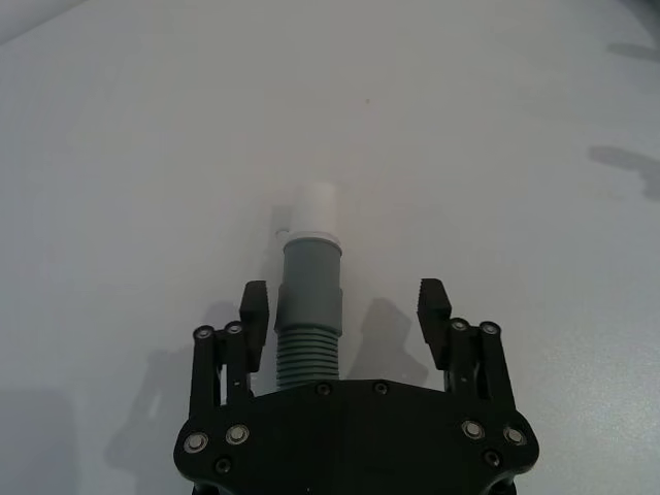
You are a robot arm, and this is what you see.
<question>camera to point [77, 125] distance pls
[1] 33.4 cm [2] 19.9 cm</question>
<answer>[2]</answer>
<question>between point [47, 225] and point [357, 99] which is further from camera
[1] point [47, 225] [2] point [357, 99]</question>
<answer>[2]</answer>
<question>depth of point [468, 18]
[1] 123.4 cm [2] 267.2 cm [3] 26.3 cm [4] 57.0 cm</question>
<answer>[3]</answer>
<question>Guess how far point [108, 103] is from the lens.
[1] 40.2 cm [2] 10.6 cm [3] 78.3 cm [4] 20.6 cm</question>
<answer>[4]</answer>
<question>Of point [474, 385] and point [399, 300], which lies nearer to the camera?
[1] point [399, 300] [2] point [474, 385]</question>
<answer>[2]</answer>
